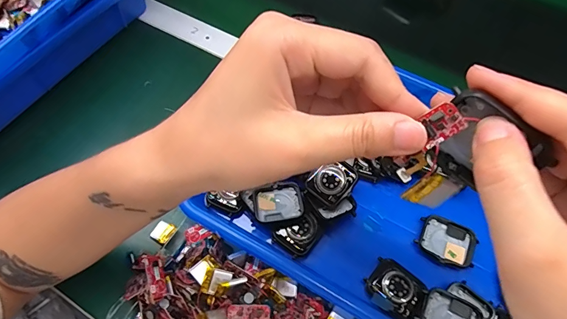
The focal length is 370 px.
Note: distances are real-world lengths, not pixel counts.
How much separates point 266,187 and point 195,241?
0.076 metres

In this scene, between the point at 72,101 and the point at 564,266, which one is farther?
the point at 72,101

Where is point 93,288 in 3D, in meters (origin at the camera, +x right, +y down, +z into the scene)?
(-0.162, 0.110, 0.319)

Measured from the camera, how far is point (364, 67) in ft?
0.485

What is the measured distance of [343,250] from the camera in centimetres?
32.6

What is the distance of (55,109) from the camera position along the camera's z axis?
44.6 centimetres

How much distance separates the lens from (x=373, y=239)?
0.330 meters

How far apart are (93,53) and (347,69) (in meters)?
0.408

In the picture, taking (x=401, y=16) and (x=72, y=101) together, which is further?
(x=401, y=16)

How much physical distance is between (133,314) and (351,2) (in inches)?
76.46

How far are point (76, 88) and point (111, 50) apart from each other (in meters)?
0.066

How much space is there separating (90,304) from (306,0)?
5.706ft

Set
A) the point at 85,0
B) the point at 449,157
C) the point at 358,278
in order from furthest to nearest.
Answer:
the point at 85,0 > the point at 358,278 > the point at 449,157

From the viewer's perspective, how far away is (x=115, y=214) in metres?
0.198

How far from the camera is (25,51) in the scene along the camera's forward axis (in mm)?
352

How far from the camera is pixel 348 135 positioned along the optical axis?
14.8cm

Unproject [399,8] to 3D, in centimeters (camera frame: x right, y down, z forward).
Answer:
(32.6, -42.6, 105.4)

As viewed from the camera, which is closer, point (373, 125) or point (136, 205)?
point (373, 125)

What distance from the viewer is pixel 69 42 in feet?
1.309

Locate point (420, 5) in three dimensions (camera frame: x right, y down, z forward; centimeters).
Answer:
(36.9, -41.9, 101.4)

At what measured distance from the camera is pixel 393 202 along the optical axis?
0.347m

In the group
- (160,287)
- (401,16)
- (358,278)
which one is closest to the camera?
(160,287)

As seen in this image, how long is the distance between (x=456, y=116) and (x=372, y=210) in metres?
0.200
